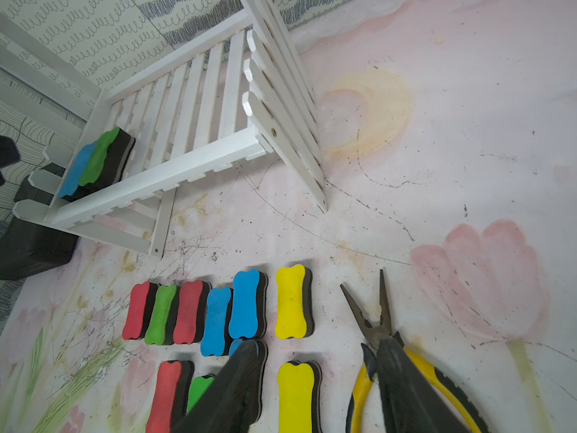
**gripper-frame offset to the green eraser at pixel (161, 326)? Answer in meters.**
Left by 0.201 meters; down by 0.177 meters; forward by 0.159 meters

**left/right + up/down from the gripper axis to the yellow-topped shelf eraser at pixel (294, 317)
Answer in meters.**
Left by 0.022 meters; down by 0.116 meters

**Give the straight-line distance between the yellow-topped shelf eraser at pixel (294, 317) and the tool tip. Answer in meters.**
0.168 meters

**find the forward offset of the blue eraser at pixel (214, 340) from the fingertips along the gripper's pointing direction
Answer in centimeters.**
12.8 centimeters

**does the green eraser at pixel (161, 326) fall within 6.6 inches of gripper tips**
No

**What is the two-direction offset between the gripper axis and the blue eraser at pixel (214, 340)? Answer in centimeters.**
Left by 11.7 centimeters; down by 16.1 centimeters

